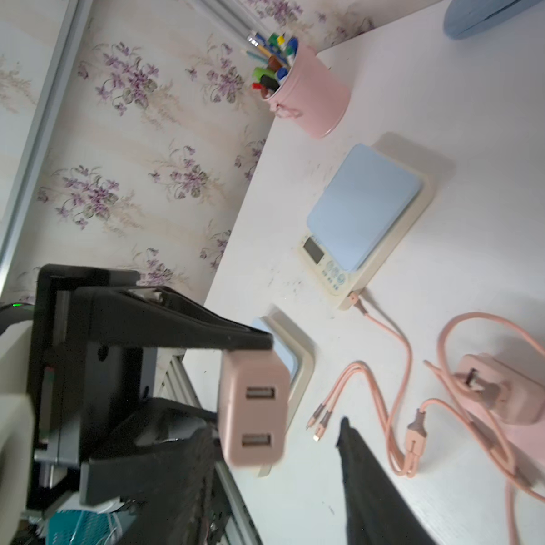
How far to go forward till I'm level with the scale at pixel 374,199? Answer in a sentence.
The fingertips would draw even with the scale at pixel 374,199 after a forward move of 29 cm.
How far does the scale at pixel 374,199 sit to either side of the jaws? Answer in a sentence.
The left-right offset of the scale at pixel 374,199 with respect to the end effector is 12 cm right.
